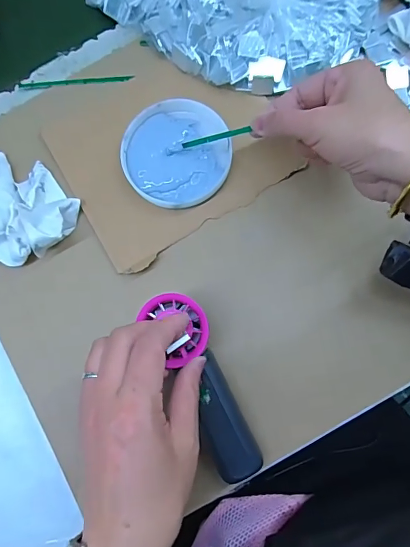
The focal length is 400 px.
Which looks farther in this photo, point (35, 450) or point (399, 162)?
point (35, 450)

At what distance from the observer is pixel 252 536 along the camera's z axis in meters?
0.371

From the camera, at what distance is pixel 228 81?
381 millimetres

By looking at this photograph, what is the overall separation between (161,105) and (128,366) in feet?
0.816

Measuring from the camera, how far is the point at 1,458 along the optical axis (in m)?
0.359

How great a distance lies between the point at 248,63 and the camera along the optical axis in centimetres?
37.4

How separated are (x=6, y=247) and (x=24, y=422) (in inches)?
6.30

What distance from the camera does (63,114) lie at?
0.398 meters

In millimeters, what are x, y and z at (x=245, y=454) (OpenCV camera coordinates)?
(32, 141, 313)

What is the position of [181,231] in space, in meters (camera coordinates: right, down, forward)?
(-0.022, -0.039, 0.378)

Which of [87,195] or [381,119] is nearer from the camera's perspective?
[381,119]

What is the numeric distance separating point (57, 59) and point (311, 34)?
25.6 centimetres

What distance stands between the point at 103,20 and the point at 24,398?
1.276ft

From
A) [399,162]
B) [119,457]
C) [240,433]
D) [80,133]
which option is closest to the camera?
[119,457]

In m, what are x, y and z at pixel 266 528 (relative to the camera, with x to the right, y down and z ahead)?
(0.057, 0.237, 0.374)

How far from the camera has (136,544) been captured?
22.2 cm

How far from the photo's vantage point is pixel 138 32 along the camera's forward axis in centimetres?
40.9

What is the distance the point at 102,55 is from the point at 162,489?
1.313ft

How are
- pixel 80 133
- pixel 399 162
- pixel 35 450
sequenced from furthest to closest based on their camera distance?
1. pixel 80 133
2. pixel 35 450
3. pixel 399 162

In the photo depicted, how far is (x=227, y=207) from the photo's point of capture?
375 mm

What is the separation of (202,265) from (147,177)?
0.098 metres

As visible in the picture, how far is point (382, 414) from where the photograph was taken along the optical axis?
450mm

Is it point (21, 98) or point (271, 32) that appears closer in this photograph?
point (271, 32)
